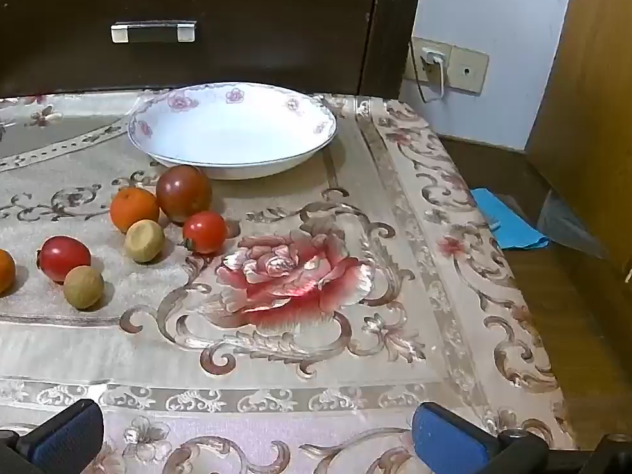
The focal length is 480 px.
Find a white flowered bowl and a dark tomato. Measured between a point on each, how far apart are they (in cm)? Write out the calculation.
White flowered bowl: pixel (230, 128), depth ≈ 44.5 cm
Dark tomato: pixel (184, 189), depth ≈ 32.5 cm
Gap in the image plane ≈ 9.0 cm
Depth gap = 44.5 − 32.5 = 12.0 cm
Straight-line distance = √(gap in the image plane² + depth gap²) = √(9.0² + 12.0²) = 15.0 cm
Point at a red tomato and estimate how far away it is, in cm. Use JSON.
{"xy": [59, 256], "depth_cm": 28.2}
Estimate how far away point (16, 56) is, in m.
0.46
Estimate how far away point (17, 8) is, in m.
0.42
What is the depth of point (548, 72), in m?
0.82
